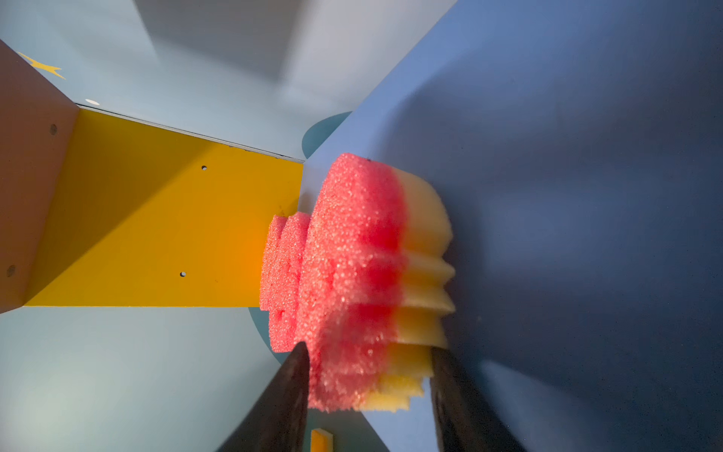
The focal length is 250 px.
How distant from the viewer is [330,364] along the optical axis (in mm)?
81

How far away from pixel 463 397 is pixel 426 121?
0.110 metres

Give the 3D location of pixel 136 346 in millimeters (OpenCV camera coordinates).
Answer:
(-526, 302, 586)

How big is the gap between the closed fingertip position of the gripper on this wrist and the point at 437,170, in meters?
0.080

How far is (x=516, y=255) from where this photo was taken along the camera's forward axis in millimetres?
81

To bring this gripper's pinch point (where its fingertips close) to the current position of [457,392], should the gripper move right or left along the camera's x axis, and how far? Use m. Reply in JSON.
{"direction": "right", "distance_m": 0.026}

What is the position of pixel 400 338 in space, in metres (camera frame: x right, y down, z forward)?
(0.011, 0.038, 0.077)

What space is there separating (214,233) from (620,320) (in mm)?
373

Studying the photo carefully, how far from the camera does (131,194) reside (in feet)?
0.975

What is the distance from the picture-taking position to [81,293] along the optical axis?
26.9 centimetres

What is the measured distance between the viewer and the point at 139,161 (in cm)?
30.4

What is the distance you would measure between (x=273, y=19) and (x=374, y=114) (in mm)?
180

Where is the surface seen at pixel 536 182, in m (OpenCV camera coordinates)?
(0.053, -0.007, 0.078)

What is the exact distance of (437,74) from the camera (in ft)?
0.427

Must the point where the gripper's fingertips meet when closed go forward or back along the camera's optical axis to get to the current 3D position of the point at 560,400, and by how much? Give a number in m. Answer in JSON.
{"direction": "back", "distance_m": 0.029}

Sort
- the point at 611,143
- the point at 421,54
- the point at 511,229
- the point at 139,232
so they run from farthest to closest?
the point at 139,232 > the point at 421,54 > the point at 511,229 > the point at 611,143

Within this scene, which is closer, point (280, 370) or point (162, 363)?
point (280, 370)

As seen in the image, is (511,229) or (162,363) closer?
(511,229)

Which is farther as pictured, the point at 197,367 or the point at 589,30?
the point at 197,367

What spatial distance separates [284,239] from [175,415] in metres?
0.698

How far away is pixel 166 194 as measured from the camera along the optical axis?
312mm

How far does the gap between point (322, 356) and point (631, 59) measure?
0.376 feet

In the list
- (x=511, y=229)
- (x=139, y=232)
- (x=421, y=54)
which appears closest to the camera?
(x=511, y=229)

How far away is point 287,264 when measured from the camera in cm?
20.0

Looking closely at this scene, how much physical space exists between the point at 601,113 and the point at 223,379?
0.851m

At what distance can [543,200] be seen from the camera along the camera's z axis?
76 millimetres

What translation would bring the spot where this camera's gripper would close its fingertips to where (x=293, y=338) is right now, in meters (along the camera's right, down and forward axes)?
(-0.049, 0.036, 0.084)
